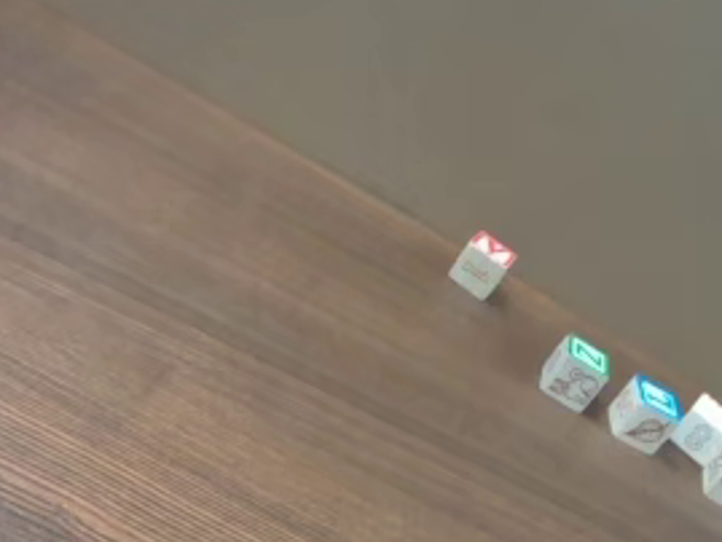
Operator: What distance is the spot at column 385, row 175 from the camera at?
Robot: From the lens, the spot at column 385, row 175 is about 0.627 m away.
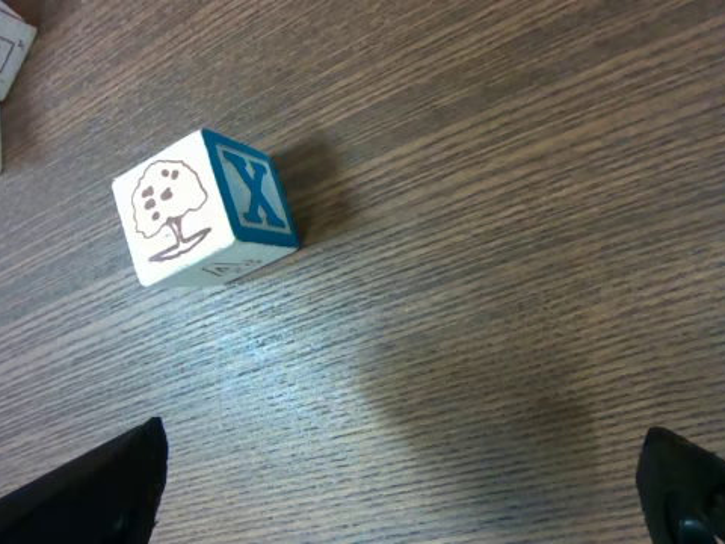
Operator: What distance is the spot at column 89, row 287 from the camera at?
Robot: From the lens, the spot at column 89, row 287 is about 0.176 m away.
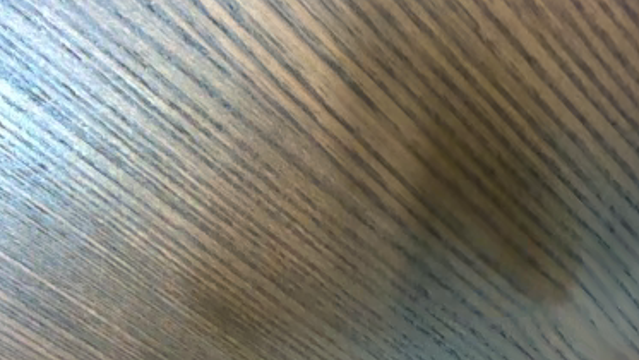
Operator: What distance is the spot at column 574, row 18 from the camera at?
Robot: From the lens, the spot at column 574, row 18 is about 0.089 m away.
